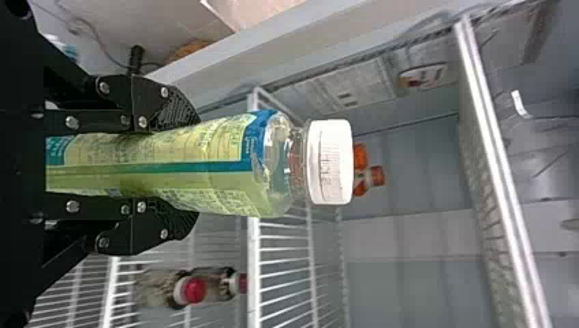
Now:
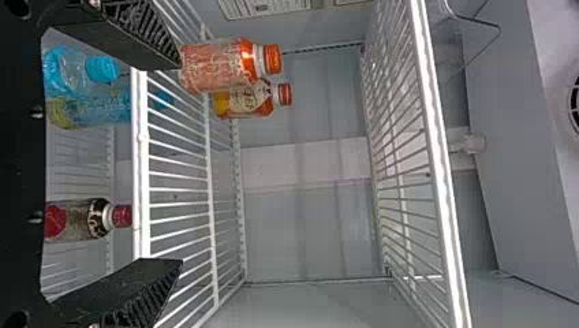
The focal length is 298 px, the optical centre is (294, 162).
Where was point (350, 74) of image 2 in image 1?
[449, 143]
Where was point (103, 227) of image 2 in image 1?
[230, 292]
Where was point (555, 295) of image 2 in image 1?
out of view
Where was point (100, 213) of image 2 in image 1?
[229, 280]
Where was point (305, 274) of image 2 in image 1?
out of view
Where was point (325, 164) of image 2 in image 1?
[428, 238]
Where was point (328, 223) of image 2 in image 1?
[436, 301]
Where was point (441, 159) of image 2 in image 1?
[527, 273]
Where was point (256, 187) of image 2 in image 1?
[358, 259]
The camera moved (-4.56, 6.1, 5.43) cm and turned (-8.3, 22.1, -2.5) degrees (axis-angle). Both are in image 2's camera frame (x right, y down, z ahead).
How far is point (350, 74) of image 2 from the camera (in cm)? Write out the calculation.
Same point in image 1: (449, 143)
Lens distortion: small
Without the rotation = (449, 143) rotated by (8.3, -22.1, 2.5) degrees = (325, 107)
Shift in y = 107 - 74 = 33 px
Pixels from centre = 107 - 162 = -55 px
Depth = (focal length · move down - pixels from centre · move ahead) / shift = (298 · 6.1 - (-55) · 5.43) / 33 = (1817.8 - (-298.65)) / 33 = 2116.45 / 33 = 64.1 cm
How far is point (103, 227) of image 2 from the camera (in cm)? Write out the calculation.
Same point in image 1: (230, 292)
Lens distortion: small
Without the rotation = (230, 292) rotated by (8.3, -22.1, 2.5) degrees = (93, 255)
Shift in y = 255 - 227 = 28 px
Pixels from centre = 255 - 162 = 93 px
Depth = (focal length · move down - pixels from centre · move ahead) / shift = (298 · 6.1 - 93 · 5.43) / 28 = (1817.8 - 504.99) / 28 = 1312.81 / 28 = 46.9 cm
